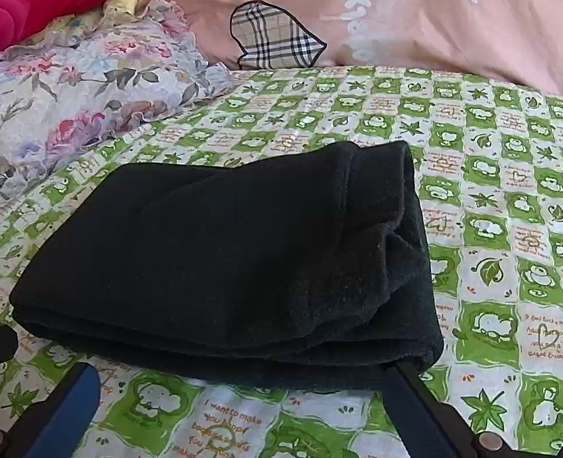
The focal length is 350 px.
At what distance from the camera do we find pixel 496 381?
0.149 metres

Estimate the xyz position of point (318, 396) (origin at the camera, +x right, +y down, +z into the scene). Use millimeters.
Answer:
(19, 80, 157)

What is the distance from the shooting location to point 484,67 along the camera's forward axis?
1.316 ft

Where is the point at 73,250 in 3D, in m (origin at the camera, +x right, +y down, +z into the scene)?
(-0.126, 0.011, 0.190)

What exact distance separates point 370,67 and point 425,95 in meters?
0.109

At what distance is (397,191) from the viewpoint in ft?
0.543

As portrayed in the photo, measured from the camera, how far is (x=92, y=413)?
8.9 centimetres

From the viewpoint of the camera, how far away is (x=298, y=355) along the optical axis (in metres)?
0.152

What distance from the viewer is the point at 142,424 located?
14.7cm

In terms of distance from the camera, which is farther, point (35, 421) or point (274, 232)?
point (274, 232)

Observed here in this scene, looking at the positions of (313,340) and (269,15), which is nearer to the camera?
(313,340)

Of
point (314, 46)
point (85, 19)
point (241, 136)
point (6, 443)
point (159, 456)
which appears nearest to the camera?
point (6, 443)

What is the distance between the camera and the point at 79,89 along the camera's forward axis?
0.442 metres

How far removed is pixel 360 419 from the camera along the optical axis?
5.70 inches

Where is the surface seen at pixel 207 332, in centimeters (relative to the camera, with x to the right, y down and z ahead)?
(-3.1, 4.4, 14.3)

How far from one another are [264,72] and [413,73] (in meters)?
0.237

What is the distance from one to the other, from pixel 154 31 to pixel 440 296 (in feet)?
2.056

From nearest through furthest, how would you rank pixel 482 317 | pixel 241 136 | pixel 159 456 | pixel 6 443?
pixel 6 443 → pixel 159 456 → pixel 482 317 → pixel 241 136

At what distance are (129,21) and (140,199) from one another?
502 millimetres

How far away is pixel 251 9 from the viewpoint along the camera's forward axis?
0.510 meters

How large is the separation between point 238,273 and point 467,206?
0.694 feet

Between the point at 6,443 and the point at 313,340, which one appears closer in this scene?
the point at 6,443

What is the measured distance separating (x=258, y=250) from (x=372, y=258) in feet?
0.198
